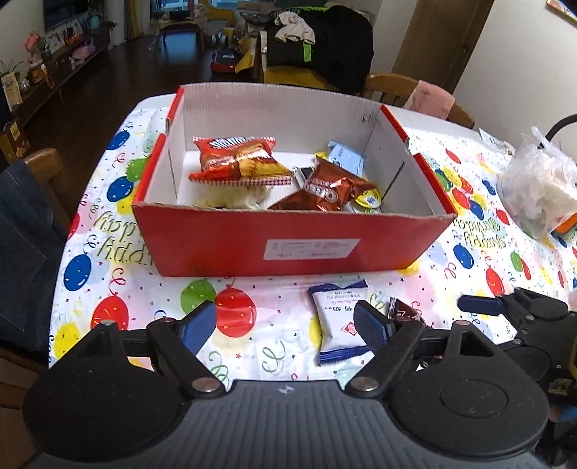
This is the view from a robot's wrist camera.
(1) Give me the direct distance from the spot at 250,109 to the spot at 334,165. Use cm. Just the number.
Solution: 14.6
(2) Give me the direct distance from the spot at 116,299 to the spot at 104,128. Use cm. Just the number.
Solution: 192.4
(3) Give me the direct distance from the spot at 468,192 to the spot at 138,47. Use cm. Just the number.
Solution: 421.8
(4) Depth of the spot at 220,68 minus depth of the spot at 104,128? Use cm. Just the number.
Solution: 59.4
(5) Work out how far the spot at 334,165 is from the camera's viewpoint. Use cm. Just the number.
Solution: 27.7
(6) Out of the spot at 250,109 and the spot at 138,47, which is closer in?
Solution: spot at 250,109
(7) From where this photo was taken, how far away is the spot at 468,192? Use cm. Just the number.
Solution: 44.2
